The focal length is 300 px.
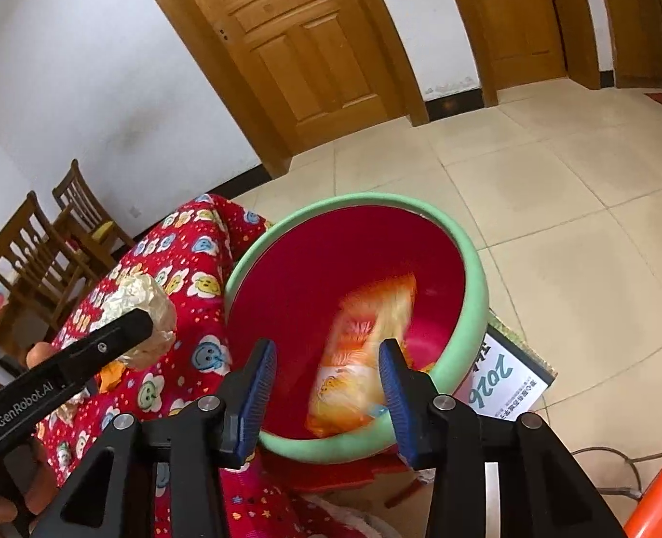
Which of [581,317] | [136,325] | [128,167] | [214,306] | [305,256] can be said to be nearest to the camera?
[136,325]

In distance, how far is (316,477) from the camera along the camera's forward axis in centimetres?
21.2

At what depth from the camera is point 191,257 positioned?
0.303 meters

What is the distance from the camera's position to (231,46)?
1.272 m

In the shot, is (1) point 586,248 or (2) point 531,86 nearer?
(1) point 586,248

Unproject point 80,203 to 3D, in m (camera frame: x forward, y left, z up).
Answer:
(1.342, 1.567, 0.410)

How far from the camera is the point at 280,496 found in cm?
13.9

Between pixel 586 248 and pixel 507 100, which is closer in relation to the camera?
pixel 586 248

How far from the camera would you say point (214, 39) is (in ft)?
3.929

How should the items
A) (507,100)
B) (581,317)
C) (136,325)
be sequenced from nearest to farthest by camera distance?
(136,325), (581,317), (507,100)

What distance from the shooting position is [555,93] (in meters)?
1.176

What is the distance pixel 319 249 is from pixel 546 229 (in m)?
0.796

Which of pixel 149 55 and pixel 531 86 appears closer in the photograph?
pixel 149 55

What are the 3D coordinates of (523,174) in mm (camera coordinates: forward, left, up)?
(917, -728, 357)

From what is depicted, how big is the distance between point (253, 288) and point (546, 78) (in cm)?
223.2

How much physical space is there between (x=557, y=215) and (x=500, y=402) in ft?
2.488

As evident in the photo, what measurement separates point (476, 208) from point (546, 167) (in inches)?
15.38

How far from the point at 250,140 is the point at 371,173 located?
731 millimetres

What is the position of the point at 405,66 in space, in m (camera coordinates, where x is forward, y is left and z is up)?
(1.216, -0.375, 1.018)

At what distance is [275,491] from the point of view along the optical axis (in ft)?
0.453

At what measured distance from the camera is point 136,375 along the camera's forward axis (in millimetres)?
220

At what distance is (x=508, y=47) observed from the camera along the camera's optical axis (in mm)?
1188

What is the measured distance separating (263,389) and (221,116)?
1704mm
